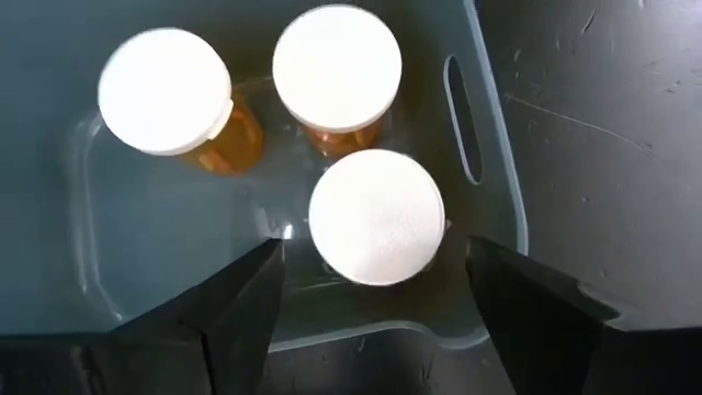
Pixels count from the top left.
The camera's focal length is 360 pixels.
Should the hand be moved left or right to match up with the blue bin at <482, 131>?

right

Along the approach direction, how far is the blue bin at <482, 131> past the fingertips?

0.011 meters

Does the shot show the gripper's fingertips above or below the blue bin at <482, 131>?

below

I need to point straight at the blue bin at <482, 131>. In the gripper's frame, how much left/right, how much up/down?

right 0.029 meters, up 0.036 meters

